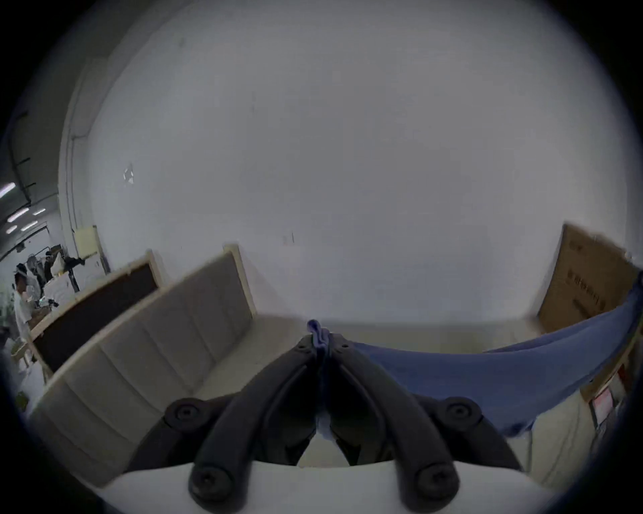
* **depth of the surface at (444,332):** 0.609m.
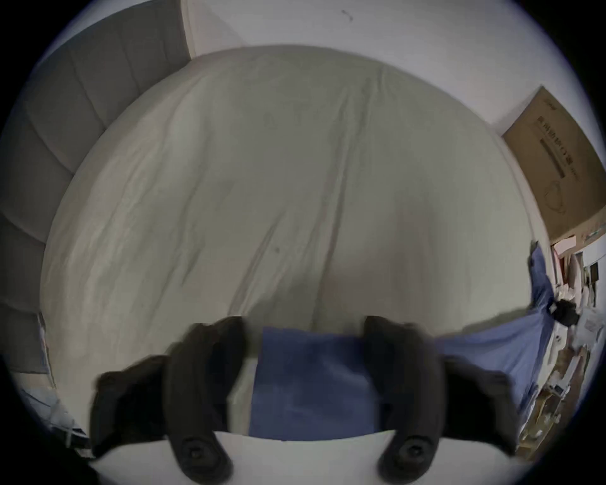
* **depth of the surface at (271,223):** 0.131m.
